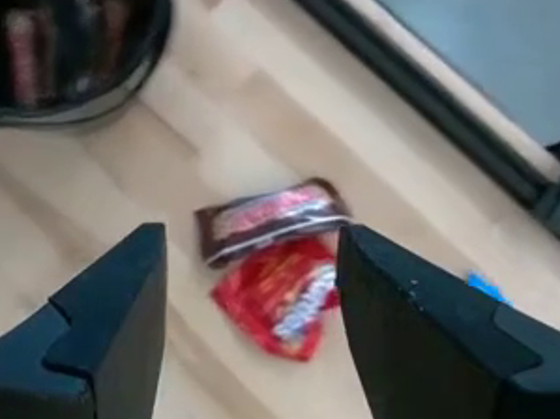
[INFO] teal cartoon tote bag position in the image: no teal cartoon tote bag in view
[INFO] red sweet pixel: 274,262
[INFO] the spot at pixel 57,57 depth estimate: 15 inches
[INFO] direct distance the spot at pixel 42,225–the spot at pixel 208,64: 6 inches
